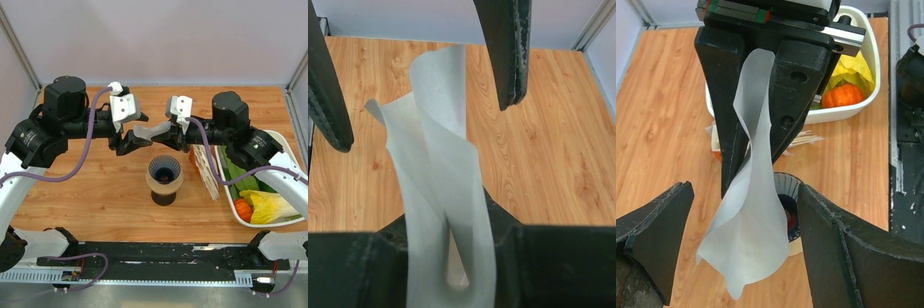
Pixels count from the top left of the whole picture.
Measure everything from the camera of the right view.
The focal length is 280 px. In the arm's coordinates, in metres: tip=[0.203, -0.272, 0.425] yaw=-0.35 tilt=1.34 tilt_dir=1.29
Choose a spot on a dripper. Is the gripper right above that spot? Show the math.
Dripper: at (789, 192)
Going straight down, the gripper lands at: (741, 188)
Gap right in the image ≈ 0.000 m
Gap up in the image ≈ 0.078 m
Image right, in the arm's axes = (cos(yaw), sin(yaw)) = (cos(-0.35), sin(-0.35)) = (0.939, -0.343)
Image up, in the arm's axes = (-sin(yaw), cos(yaw)) = (0.343, 0.939)
Move = gap right * image right + gap up * image up = 0.000 * (0.939, -0.343) + 0.078 * (0.343, 0.939) = (0.027, 0.073) m
New position = tip + move = (0.203, -0.272) + (0.027, 0.073) = (0.230, -0.199) m
Distance to move = sqrt(0.027^2 + 0.073^2) = 0.078 m
Lined up (within 0.02 m)? 0.078 >= 0.02, so no
